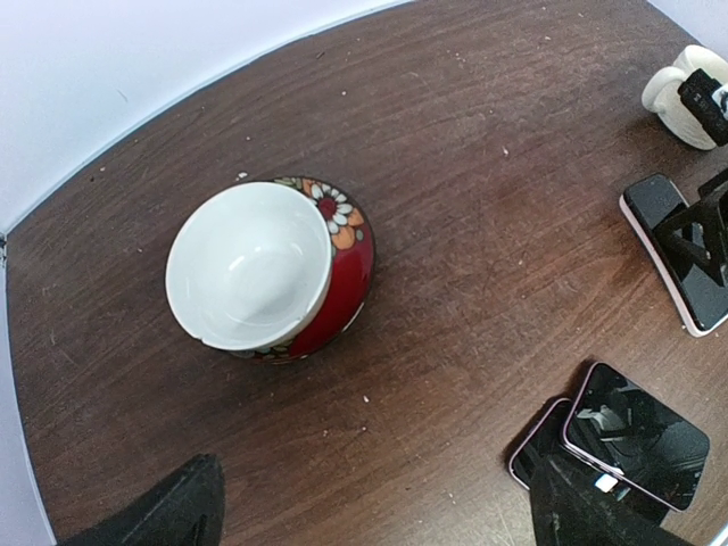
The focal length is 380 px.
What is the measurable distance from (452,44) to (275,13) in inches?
8.93

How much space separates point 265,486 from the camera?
0.251 metres

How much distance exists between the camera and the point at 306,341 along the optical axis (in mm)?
254

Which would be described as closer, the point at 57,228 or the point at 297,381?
the point at 297,381

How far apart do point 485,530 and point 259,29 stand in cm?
58.0

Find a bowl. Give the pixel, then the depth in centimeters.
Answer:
(262, 267), 28.3 centimeters

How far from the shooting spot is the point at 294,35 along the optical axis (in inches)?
16.71

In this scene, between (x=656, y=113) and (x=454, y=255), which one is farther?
(x=656, y=113)

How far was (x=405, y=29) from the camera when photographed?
40.9 cm

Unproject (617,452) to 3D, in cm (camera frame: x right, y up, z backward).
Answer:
(17.6, -12.2, -22.2)

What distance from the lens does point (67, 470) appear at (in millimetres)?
260

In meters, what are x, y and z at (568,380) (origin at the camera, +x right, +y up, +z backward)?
(0.146, -0.072, -0.258)

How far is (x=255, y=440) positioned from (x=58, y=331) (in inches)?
10.24

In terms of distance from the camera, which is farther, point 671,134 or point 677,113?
point 671,134

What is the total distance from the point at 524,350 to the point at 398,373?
0.096m

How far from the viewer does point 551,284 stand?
0.932 ft

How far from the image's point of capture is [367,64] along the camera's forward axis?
388 mm

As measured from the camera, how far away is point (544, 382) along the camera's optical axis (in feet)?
0.852
